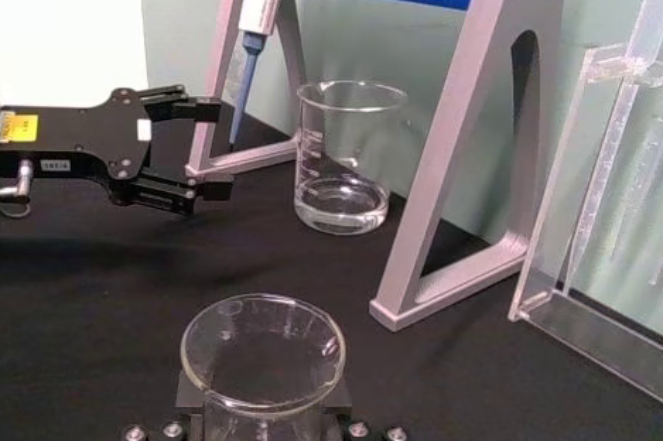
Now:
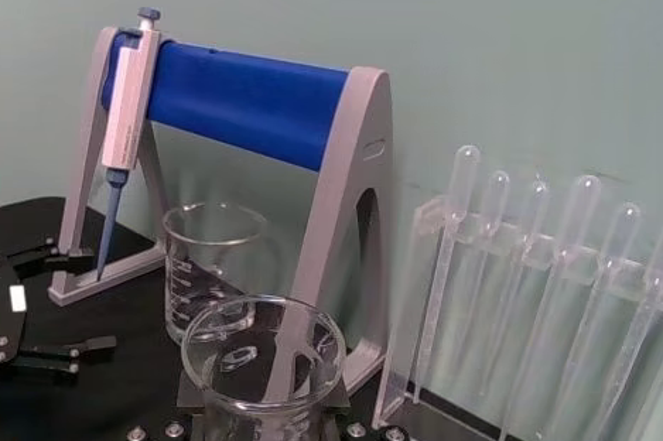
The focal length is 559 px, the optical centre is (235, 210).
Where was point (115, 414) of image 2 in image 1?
[236, 273]
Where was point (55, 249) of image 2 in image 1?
[184, 95]
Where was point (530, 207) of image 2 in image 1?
out of view
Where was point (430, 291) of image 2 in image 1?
[596, 161]
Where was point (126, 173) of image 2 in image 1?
[263, 38]
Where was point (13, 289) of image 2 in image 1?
[140, 121]
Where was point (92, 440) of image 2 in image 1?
[210, 288]
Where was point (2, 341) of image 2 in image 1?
[125, 162]
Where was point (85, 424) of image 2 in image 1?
[205, 275]
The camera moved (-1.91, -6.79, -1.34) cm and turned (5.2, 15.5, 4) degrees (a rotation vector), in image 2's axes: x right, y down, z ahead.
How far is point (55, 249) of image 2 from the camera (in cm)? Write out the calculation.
Same point in image 1: (184, 95)
Lens distortion: small
With the camera's turn undone = (184, 95) rotated by (-5.2, -15.5, -4) degrees = (19, 151)
Parallax in y = 151 - 249 = -98 px
Pixels from centre = 151 - 210 = -59 px
Depth = (focal length * move down - pixels from centre * move ahead) / parallax = (559 * (-6.79) - (-59) * (-1.34)) / (-98) = (-3795.61 - 79.06) / (-98) = -3874.67 / (-98) = 39.5 cm
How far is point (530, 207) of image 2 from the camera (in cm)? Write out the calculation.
Same point in image 1: out of view, so can't triangulate
Depth by eye: about 33.6 cm
